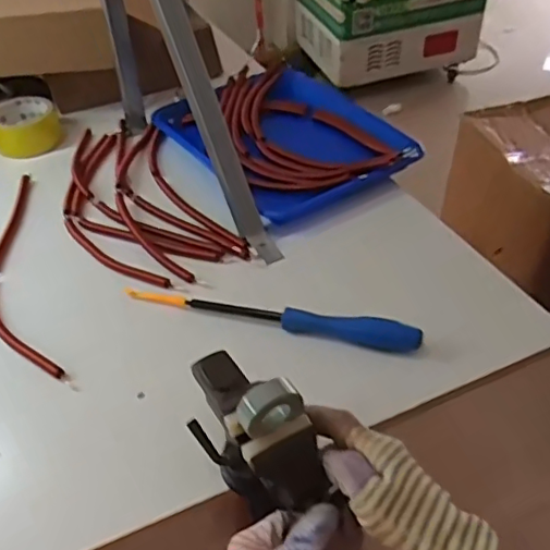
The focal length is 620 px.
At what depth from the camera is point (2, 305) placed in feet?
2.15

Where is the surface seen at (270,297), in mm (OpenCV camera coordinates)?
(-5, 25, 647)

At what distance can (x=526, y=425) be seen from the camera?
1.51 meters

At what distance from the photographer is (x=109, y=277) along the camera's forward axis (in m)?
0.68

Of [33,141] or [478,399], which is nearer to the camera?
[33,141]

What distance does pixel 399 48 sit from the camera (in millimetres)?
2337

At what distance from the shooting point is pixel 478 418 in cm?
154.0

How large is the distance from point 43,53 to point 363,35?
62.56 inches

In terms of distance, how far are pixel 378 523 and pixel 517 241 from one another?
4.401 feet

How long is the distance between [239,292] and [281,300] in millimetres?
48

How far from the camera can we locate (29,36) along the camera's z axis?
2.985ft

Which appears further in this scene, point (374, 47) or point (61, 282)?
point (374, 47)

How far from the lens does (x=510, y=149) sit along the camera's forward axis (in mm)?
1591

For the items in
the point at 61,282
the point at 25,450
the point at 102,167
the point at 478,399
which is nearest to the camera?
the point at 25,450

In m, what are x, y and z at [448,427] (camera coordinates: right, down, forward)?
(0.447, 0.396, 1.570)

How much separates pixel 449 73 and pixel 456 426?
4.888ft

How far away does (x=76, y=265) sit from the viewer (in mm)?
697

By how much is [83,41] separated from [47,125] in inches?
5.18

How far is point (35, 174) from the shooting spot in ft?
2.77

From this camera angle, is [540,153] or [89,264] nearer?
[89,264]

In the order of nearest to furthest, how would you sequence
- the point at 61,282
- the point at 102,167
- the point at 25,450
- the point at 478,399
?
1. the point at 25,450
2. the point at 61,282
3. the point at 102,167
4. the point at 478,399

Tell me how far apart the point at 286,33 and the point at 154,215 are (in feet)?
7.00

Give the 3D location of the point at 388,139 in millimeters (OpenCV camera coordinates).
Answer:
(152, -178, 865)
